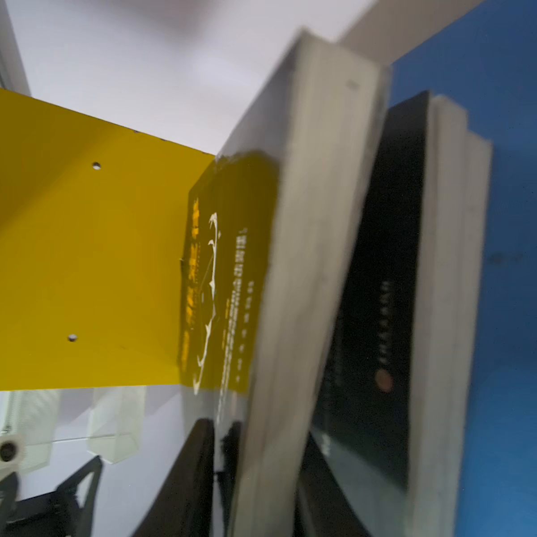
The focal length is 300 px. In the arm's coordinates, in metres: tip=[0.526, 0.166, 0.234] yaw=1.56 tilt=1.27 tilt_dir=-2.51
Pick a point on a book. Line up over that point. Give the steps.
Book: pixel (275, 200)
Going straight down, the gripper lands at: (339, 425)
Error right in the image ≈ 0.052 m (measured parallel to the ground, though from here the point appears left of the landing spot)
Error up in the image ≈ 0.044 m
Image right, in the arm's axes = (cos(yaw), sin(yaw)) = (cos(1.56), sin(1.56)) = (0.011, 1.000)
Image up, in the arm's axes = (-sin(yaw), cos(yaw)) = (-1.000, 0.011)
Move = error right · image right + error up · image up = 0.052 · (0.011, 1.000) + 0.044 · (-1.000, 0.011) = (-0.043, 0.052) m
Target = tip + move = (0.526, 0.166) + (-0.043, 0.052) = (0.483, 0.218) m
Distance to move = √((-0.043)² + 0.052²) = 0.067 m
Lined up before moving (within 0.02 m)? 0.067 ≥ 0.02, so no
